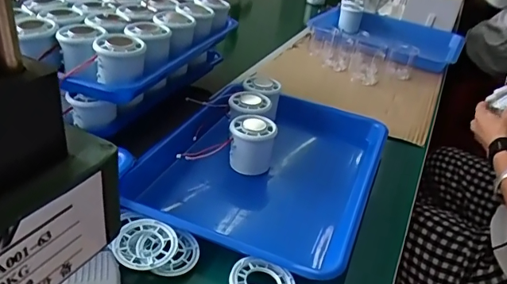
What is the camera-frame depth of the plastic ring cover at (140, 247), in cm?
40.3
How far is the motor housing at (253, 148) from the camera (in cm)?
53.5
